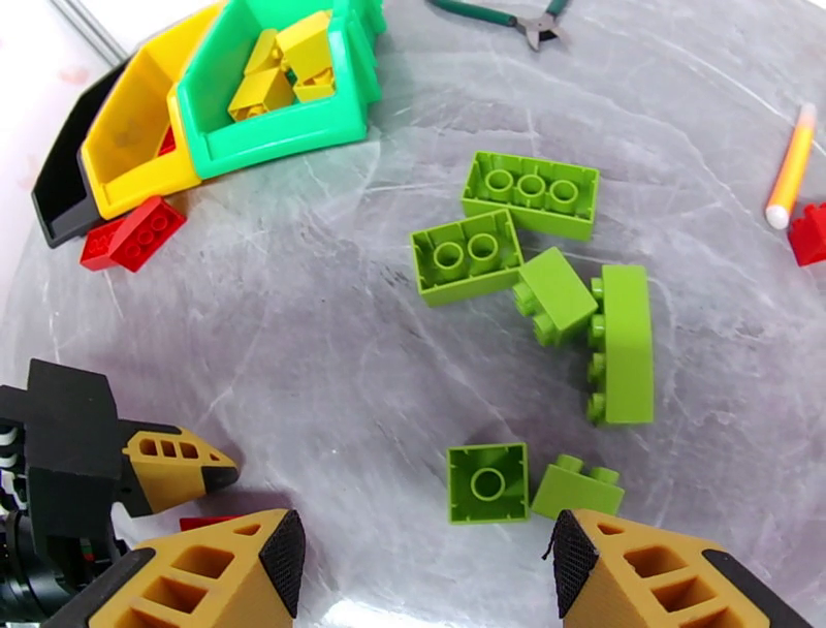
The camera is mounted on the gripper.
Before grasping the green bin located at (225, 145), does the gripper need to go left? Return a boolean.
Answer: true
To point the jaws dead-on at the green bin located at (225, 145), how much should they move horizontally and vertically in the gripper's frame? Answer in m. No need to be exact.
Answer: It's 0.13 m left and 0.07 m up.
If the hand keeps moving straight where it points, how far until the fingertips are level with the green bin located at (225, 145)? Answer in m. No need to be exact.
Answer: 0.20 m ahead.
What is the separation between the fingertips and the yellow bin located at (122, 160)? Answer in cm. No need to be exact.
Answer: 37 cm, roughly.
